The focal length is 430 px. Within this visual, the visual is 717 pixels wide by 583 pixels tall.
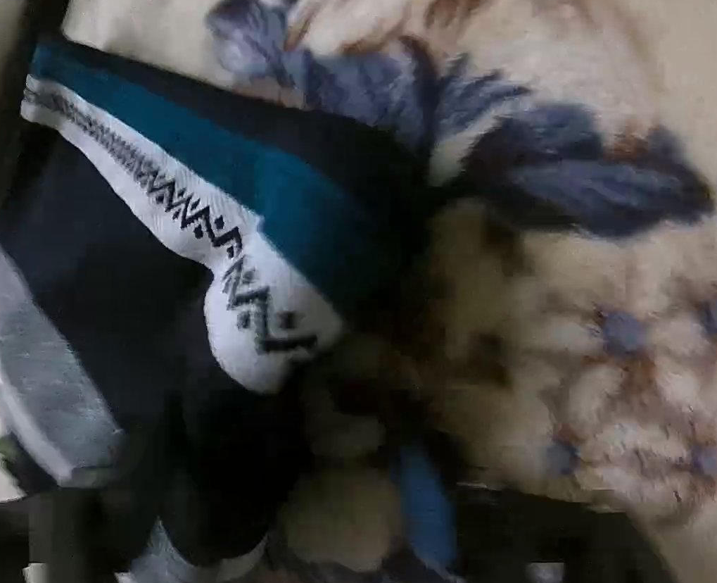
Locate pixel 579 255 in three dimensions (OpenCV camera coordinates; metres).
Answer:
(0.051, -0.008, 0.090)

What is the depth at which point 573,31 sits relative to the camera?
0.255 ft

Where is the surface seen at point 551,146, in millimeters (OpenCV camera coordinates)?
(45, -32, 89)

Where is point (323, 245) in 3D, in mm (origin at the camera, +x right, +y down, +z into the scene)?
(-7, -9, 85)

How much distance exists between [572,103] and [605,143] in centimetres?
1.2

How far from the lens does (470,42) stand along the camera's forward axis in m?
0.094

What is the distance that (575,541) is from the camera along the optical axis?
71 millimetres

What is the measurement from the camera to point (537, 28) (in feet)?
0.271

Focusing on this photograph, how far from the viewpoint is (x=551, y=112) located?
87mm

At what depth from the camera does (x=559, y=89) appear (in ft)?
0.277

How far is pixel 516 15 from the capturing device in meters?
0.085

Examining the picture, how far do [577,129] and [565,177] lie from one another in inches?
0.45

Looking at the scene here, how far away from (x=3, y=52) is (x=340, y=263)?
31.3 centimetres

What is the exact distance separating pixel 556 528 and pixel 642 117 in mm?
86

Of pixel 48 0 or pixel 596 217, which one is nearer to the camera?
pixel 596 217

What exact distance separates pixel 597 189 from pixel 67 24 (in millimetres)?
318

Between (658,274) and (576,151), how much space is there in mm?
32

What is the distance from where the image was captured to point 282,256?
0.086 meters

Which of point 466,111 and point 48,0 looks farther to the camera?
point 48,0

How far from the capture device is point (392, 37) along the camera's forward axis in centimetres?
10.5
